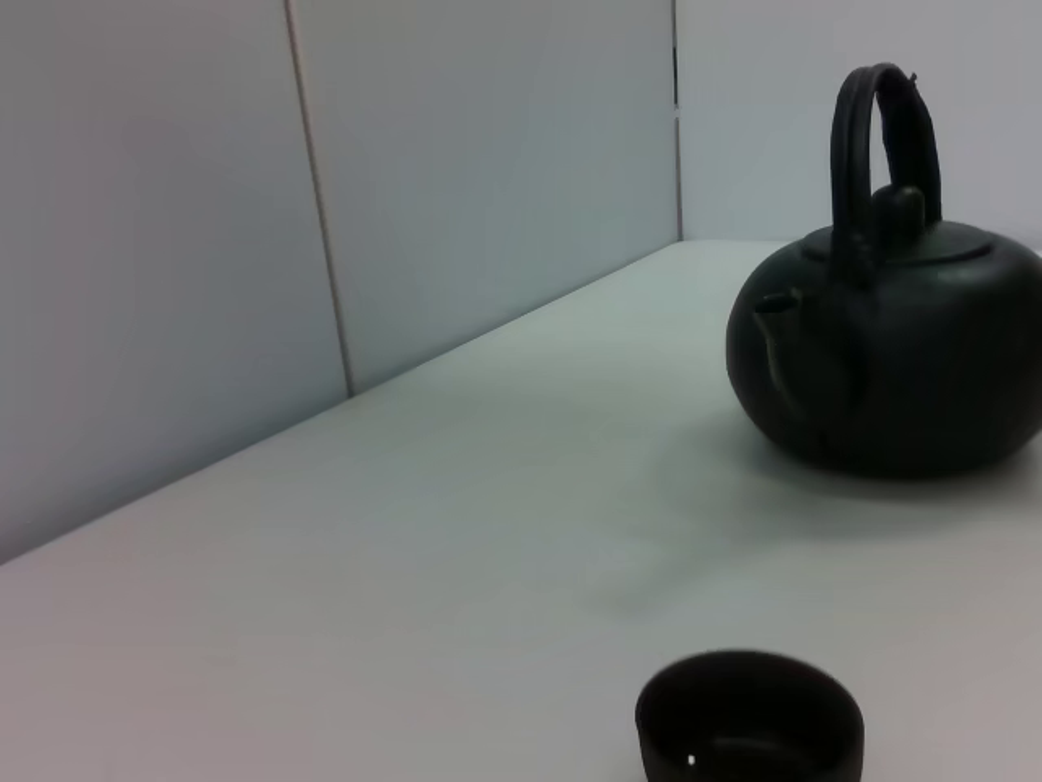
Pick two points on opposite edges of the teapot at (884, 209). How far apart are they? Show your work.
Actual size ≈ 16.1 cm
Opposite edges: (884, 64), (884, 478)
Apparent size = 478 - 64 = 414 px
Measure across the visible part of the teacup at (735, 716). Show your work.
Actual size ≈ 5.1 cm
Opposite edges: (635, 716), (862, 716)
Apparent size = 862 - 635 = 227 px
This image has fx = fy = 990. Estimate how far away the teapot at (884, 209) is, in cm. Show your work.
Depth = focal length * actual size / apparent size = 990 * 16.1 / 414 = 38.5 cm
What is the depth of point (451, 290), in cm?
61.7
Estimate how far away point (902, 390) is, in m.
0.363
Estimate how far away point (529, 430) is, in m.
0.484
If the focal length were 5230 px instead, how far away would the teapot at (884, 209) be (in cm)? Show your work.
Depth = focal length * actual size / apparent size = 5230 * 16.1 / 414 = 203.4 cm
